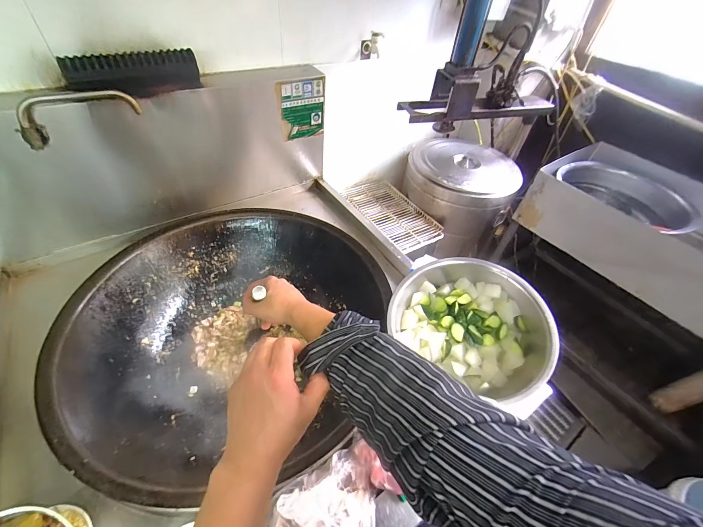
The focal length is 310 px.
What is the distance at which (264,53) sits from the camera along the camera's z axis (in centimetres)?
101.0

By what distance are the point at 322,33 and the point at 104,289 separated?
3.518 feet

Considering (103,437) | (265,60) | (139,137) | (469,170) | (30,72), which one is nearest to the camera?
(103,437)

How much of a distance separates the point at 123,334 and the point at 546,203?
1676mm

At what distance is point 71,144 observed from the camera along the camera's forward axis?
108.6cm

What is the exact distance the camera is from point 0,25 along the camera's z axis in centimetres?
68.0

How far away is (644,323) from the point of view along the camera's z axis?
175.4 centimetres

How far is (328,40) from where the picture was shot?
3.579ft

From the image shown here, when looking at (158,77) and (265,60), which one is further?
(265,60)

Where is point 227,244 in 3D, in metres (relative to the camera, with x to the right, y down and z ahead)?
(-0.442, -0.067, 1.088)

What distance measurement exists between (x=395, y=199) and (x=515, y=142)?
707 mm

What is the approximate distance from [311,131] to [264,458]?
1.102 meters

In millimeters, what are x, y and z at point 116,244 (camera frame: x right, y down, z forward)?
(-816, -67, 1058)

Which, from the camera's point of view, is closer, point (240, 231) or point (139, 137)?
point (240, 231)

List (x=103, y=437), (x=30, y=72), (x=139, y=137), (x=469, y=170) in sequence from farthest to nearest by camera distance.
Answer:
(x=469, y=170) → (x=139, y=137) → (x=30, y=72) → (x=103, y=437)

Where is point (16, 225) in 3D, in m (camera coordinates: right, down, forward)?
(-1.089, -0.124, 0.992)

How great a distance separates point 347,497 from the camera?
553mm

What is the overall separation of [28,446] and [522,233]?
2.512m

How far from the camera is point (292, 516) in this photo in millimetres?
502

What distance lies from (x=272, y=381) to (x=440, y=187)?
4.122 ft

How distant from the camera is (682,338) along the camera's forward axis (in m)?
1.637

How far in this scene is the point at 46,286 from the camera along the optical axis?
94.5 centimetres

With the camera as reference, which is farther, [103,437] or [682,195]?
[682,195]
